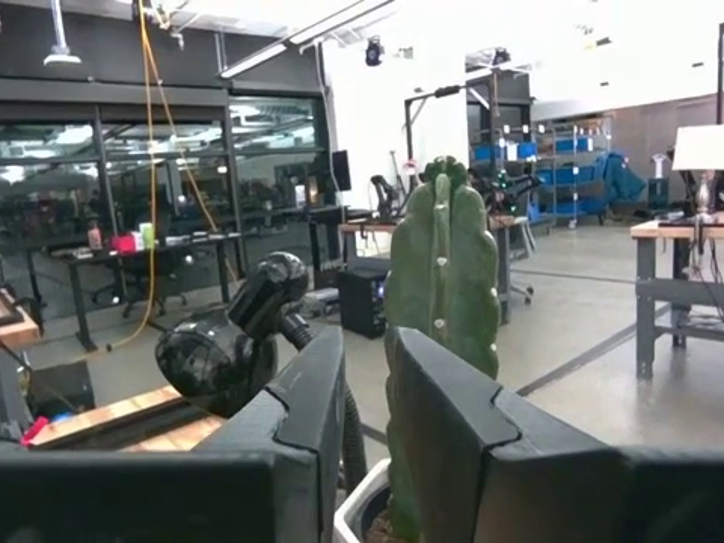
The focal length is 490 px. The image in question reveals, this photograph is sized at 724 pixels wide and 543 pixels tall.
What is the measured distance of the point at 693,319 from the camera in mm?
2950

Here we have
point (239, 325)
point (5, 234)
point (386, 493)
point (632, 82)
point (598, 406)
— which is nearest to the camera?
point (386, 493)

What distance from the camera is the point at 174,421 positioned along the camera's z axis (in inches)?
30.22

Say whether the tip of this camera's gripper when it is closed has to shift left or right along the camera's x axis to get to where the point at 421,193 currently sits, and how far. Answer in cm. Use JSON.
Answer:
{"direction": "right", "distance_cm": 3.1}

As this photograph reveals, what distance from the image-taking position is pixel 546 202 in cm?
579.3

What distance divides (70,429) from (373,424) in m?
1.893

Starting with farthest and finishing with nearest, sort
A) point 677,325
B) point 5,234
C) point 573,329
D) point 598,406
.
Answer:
point 5,234
point 573,329
point 677,325
point 598,406

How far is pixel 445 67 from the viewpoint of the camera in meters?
5.041

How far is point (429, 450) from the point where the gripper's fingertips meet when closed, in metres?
0.032

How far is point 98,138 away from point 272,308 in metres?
4.762

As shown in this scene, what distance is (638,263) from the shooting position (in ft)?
8.959

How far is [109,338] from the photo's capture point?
4.141m

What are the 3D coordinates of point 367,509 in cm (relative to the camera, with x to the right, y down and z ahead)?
(0.3, 16.7, 34.6)

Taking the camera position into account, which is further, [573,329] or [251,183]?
[251,183]

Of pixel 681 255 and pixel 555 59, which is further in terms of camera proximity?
pixel 555 59

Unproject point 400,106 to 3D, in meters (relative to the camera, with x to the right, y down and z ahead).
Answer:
(0.397, -1.752, 5.231)

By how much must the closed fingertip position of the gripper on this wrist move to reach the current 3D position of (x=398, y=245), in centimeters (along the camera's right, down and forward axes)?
(1.9, -3.4, 19.0)

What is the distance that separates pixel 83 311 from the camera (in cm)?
418.1

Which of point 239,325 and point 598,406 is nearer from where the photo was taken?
point 239,325

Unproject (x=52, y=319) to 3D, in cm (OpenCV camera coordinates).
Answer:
(-280.8, 43.0, 424.6)

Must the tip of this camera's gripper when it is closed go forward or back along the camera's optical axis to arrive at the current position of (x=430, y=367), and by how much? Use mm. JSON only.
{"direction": "back", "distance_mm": 27}

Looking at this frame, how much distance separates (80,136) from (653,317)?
15.433 feet

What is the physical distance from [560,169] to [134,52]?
4.623 m

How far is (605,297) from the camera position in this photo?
14.190 feet

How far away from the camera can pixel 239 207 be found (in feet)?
16.674

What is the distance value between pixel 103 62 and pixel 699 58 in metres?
5.618

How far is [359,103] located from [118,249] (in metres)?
2.941
